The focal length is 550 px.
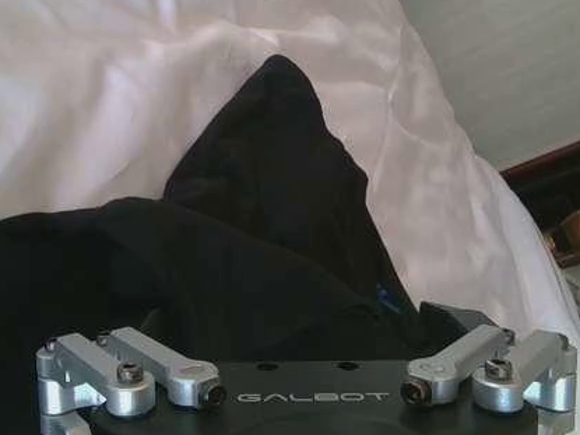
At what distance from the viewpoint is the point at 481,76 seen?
3506 millimetres

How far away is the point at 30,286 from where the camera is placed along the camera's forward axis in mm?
177

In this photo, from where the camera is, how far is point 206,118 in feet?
1.021

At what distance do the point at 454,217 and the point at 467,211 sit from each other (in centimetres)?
14.6

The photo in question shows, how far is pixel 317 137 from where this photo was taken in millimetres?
365

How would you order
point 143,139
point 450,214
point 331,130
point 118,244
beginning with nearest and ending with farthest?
point 118,244 → point 143,139 → point 331,130 → point 450,214

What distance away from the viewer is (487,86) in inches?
139.01

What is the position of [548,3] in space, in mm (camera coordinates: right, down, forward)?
(1514, -1255, 3213)

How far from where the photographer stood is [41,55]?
23.1 centimetres

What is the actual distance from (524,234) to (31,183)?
1.460m

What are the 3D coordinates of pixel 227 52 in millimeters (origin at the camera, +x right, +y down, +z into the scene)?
(-42, -110, 362)

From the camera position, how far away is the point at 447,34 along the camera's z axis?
3.405 meters

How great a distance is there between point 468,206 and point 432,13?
265.9 cm

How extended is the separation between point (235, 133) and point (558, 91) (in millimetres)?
3669

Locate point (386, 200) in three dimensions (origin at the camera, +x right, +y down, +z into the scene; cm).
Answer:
(9.8, -1.7, 56.6)

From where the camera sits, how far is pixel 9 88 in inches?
8.20

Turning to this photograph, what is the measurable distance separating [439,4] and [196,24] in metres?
3.319

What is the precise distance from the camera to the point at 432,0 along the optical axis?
3.316 m

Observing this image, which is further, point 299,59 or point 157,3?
point 299,59

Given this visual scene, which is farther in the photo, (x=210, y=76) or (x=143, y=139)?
(x=210, y=76)

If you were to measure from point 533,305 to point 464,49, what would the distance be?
2575mm

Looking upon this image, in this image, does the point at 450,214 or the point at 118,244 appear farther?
the point at 450,214

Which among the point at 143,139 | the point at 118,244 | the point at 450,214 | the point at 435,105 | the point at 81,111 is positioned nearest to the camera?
the point at 118,244
